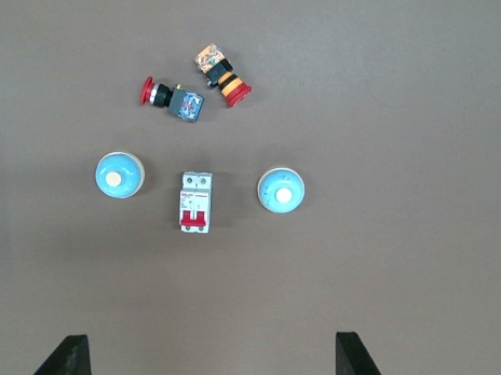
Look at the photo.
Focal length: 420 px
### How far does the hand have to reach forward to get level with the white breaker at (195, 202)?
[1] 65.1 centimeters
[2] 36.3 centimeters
[2] 36.3 centimeters

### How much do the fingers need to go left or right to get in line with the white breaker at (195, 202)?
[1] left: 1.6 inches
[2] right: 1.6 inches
[1] left: 1.6 inches

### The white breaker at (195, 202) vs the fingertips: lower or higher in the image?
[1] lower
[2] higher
[2] higher

